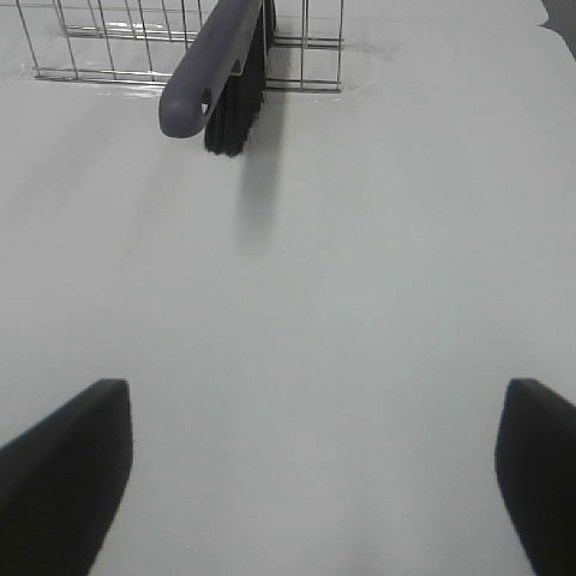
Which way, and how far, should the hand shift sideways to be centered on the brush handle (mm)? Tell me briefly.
Roughly 57 millimeters to the left for the brush handle.

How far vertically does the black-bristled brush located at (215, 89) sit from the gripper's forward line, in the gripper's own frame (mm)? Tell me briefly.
That's 41 millimeters up, gripper frame.

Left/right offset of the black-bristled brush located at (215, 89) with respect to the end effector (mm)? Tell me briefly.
It's 57 millimeters to the left.

